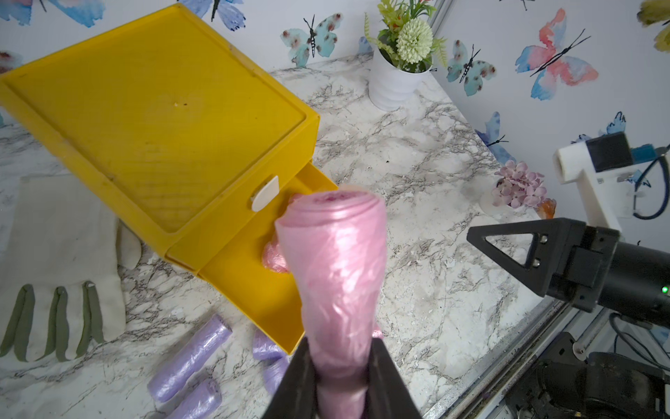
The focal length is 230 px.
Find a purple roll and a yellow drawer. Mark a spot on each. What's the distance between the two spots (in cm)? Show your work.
Purple roll: at (168, 381), depth ≈ 28.8 cm
Yellow drawer: at (159, 114), depth ≈ 20.8 cm
Difference across the image ≈ 28.1 cm
Depth difference = 28.8 - 20.8 = 8.0 cm
Total distance = √(difference across the image² + depth difference²) = √(28.1² + 8.0²) = 29.2 cm
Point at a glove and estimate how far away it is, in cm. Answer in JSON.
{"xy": [61, 295], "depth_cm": 31.6}
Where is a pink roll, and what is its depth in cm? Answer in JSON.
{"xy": [331, 227], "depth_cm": 6.5}
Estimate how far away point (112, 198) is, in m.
0.173
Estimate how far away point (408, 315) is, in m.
0.412
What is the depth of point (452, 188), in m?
0.534
